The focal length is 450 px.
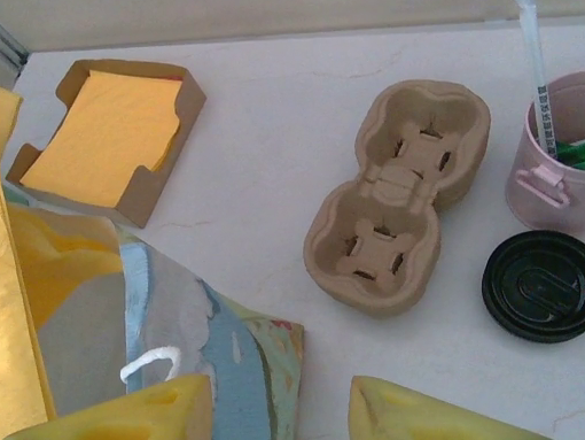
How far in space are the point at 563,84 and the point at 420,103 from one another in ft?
0.376

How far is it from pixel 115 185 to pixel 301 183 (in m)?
0.238

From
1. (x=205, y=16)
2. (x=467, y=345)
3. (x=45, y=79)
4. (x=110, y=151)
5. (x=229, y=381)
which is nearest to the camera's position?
(x=229, y=381)

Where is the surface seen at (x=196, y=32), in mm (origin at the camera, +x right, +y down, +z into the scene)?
(-149, -290, 701)

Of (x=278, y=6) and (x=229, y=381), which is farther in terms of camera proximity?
(x=278, y=6)

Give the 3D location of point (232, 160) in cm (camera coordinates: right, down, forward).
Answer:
(-7.6, -7.4, 56.6)

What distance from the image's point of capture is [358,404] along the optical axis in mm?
84

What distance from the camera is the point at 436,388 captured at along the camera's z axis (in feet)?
1.294

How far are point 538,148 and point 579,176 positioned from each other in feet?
0.111

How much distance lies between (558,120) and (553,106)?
1.8cm

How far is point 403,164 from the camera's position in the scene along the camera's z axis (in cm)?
44.3

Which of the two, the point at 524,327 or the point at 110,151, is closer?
the point at 524,327

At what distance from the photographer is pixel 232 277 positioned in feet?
1.627

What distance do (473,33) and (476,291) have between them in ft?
1.035

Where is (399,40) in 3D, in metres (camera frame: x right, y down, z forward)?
(0.133, -0.223, 0.573)

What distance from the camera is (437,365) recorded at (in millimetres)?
402

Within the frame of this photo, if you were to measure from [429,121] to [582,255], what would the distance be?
0.573 ft

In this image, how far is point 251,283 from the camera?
487 mm

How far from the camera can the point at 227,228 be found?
525mm

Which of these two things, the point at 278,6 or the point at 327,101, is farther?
the point at 278,6

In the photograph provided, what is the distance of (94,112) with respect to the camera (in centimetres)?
63.7

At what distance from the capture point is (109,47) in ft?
2.521

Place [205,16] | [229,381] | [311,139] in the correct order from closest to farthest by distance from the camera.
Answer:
[229,381] < [311,139] < [205,16]
